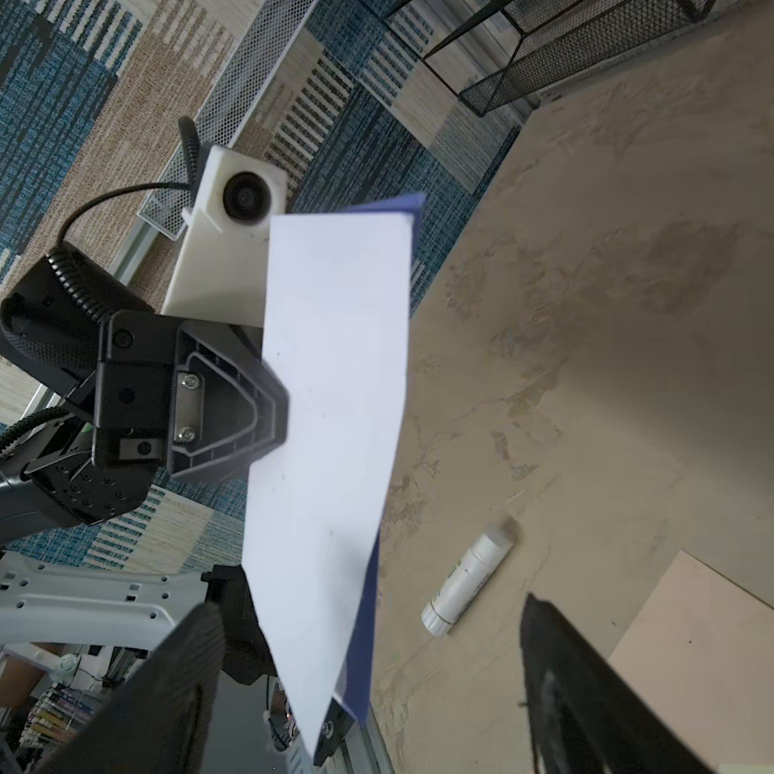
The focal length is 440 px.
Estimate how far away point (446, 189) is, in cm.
74.6
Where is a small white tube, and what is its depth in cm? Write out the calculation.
Pixel: (493, 544)
Opposite edges: (428, 630), (503, 530)
Apparent size = √((503 - 428)² + (630 - 530)²) = 125 px
True size ≈ 10.1 cm
Distance = focal length · true size / apparent size = 440 · 10.1 / 125 = 35.6 cm
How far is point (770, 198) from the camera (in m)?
0.31
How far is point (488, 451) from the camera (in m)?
0.43
